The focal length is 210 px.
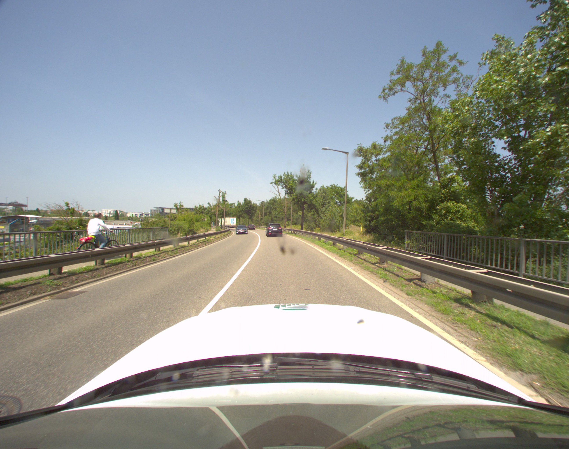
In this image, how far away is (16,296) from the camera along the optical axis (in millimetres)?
4244

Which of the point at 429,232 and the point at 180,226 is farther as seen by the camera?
the point at 180,226

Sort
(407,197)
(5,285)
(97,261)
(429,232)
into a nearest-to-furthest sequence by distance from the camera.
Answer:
(5,285), (97,261), (429,232), (407,197)

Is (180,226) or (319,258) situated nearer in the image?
(319,258)

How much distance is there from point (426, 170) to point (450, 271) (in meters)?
11.0

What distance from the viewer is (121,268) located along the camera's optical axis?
6.99 m

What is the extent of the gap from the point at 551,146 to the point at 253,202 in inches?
2771

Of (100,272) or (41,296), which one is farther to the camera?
(100,272)

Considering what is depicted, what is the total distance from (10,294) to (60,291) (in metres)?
0.73

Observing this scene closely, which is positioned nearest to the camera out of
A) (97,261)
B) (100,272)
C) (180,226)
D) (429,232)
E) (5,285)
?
(5,285)

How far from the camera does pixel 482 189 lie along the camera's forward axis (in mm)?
6643

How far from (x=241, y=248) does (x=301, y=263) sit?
6.34m

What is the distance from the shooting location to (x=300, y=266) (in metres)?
7.49

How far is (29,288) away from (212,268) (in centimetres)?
406

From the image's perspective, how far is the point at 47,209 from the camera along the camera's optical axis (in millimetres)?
14451

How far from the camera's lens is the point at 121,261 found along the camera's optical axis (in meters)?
7.43

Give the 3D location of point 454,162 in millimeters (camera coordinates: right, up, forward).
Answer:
(5835, 2105, 7472)

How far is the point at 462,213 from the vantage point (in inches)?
375

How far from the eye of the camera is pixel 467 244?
26.5ft

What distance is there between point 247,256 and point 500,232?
925 centimetres

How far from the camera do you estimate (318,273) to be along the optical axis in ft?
20.8

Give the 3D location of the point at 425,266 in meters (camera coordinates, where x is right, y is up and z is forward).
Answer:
(2.85, -0.90, 4.41)

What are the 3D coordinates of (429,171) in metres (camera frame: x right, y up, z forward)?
(8.20, 3.00, 12.43)
